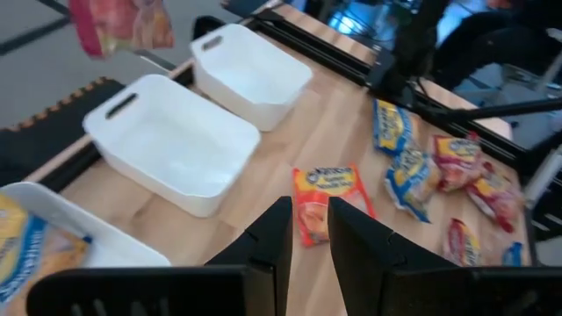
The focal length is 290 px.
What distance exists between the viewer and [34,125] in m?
1.240

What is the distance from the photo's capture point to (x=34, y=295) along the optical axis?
36mm

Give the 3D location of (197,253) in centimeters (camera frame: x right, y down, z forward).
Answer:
(-11.6, 12.4, 37.7)

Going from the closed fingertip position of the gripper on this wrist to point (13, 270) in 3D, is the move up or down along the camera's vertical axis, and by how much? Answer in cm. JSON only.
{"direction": "down", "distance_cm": 8.3}

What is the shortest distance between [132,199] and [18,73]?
1489 millimetres

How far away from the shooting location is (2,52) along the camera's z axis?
1.373 metres

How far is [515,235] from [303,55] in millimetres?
598

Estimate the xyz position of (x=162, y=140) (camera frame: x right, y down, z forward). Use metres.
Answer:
(-0.194, -0.031, 0.450)

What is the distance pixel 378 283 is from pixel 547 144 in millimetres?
794

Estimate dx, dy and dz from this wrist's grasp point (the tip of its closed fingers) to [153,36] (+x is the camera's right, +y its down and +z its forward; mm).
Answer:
(-147, -150, 186)

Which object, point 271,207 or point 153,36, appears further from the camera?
point 153,36

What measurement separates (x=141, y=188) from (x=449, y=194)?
561 mm

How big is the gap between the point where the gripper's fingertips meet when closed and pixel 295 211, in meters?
0.333

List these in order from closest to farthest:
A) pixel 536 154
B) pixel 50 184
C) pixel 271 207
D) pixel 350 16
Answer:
pixel 271 207, pixel 50 184, pixel 536 154, pixel 350 16

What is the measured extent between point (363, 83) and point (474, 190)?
338 millimetres

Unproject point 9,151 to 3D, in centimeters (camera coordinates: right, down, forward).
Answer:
(-112.3, -3.7, 114.8)

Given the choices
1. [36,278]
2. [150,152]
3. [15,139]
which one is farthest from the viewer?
[15,139]

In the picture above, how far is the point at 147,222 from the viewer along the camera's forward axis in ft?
1.251

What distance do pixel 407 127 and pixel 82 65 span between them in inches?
64.45

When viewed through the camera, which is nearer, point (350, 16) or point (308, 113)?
point (308, 113)

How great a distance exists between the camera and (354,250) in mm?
74

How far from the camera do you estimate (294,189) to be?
1.443ft

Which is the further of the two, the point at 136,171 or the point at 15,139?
the point at 15,139

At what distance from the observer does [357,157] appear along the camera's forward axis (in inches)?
21.98

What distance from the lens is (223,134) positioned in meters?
0.477

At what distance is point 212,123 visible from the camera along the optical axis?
1.529ft

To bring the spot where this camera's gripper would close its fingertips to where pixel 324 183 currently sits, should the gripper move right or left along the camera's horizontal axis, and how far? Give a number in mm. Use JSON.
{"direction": "right", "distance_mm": 53}
